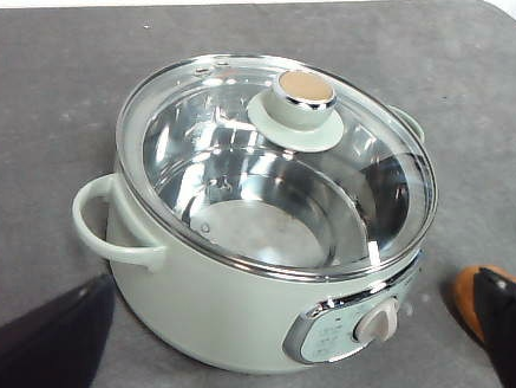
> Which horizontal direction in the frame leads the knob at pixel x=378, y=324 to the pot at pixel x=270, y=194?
left
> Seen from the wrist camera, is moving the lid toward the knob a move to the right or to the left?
right
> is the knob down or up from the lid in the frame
down
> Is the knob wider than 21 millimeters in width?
yes
